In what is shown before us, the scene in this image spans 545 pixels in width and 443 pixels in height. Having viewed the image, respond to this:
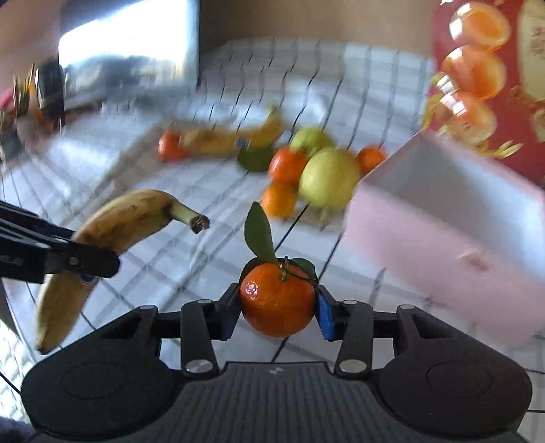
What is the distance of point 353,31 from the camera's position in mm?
343

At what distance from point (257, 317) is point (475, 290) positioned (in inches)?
6.79

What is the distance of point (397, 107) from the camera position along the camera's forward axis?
14.96 inches

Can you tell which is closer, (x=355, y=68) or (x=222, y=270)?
(x=222, y=270)

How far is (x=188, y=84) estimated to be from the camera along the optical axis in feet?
1.31

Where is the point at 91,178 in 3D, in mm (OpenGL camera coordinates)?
(-292, 71, -343)

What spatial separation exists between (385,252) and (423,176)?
17.7cm

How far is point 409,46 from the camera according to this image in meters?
0.31

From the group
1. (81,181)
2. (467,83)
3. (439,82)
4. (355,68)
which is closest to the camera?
(467,83)

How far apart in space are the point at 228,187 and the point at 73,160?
1.202ft

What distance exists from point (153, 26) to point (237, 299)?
1.771 feet

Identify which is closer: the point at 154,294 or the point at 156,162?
the point at 154,294

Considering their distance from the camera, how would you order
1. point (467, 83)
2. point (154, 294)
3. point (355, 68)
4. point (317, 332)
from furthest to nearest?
point (355, 68)
point (467, 83)
point (154, 294)
point (317, 332)

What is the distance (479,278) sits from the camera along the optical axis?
147 mm

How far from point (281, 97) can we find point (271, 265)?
0.38m

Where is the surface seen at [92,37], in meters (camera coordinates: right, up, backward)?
(-0.509, 0.521, -0.459)

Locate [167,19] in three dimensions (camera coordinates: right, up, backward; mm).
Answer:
(-197, 376, -347)

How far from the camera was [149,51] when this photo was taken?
0.41m

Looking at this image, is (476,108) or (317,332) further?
(476,108)

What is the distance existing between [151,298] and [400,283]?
0.709 ft

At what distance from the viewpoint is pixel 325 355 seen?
0.535ft

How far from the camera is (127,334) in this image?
0.227ft

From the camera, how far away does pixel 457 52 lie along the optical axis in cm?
21.8
